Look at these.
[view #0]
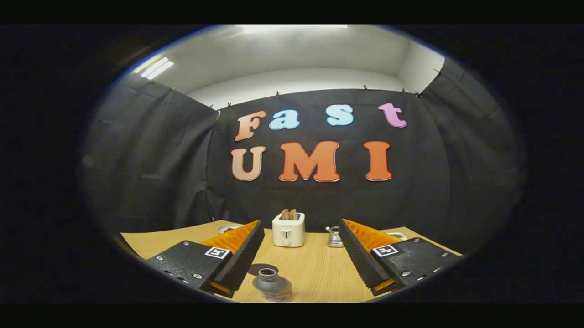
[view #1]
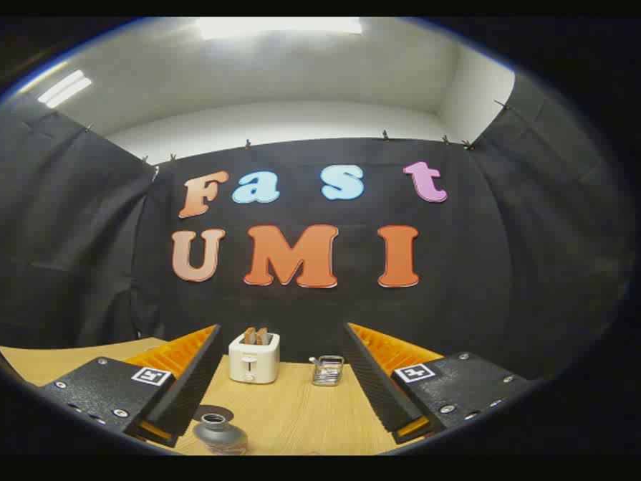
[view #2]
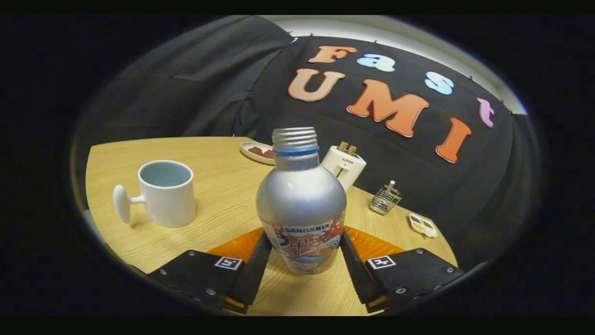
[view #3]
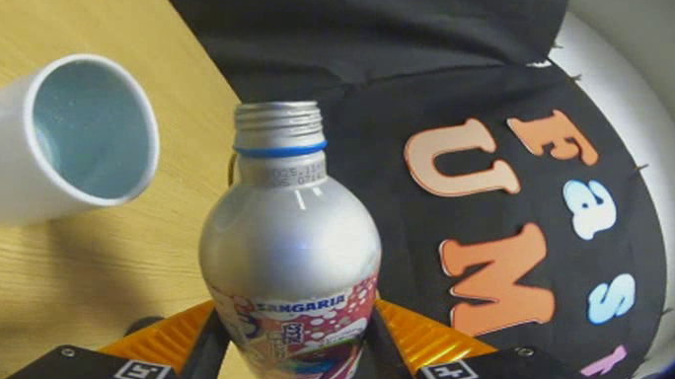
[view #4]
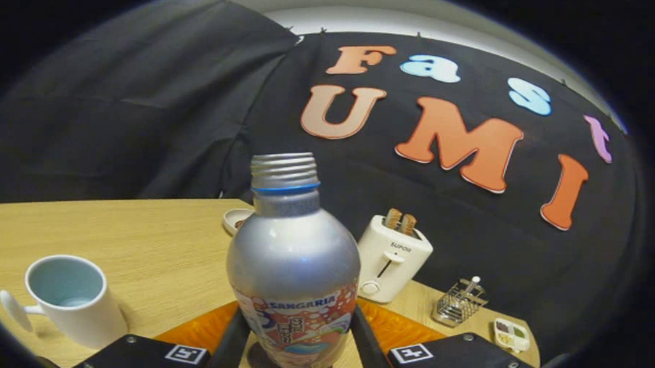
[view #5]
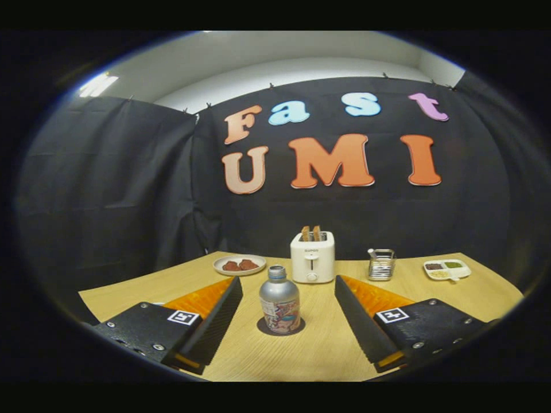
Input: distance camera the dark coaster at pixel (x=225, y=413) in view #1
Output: 36 cm.
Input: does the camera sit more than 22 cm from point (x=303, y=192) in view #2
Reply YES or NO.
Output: NO.
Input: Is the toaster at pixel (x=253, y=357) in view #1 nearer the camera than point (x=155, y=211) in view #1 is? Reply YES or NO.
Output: YES.
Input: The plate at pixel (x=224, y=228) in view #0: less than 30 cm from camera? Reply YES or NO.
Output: NO.
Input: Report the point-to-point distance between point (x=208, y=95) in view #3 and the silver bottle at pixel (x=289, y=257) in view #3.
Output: 47 cm.
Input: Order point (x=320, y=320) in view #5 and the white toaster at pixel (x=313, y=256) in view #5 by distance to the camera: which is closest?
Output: Point (x=320, y=320) in view #5.
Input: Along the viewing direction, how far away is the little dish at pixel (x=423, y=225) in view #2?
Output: 51 cm.
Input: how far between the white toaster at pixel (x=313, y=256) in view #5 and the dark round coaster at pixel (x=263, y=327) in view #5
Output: 28 cm.
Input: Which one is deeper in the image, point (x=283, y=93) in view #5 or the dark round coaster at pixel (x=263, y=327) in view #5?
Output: Point (x=283, y=93) in view #5.
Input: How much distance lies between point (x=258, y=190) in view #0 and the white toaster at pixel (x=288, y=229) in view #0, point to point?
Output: 51 cm.
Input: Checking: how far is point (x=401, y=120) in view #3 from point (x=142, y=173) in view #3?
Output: 91 cm.
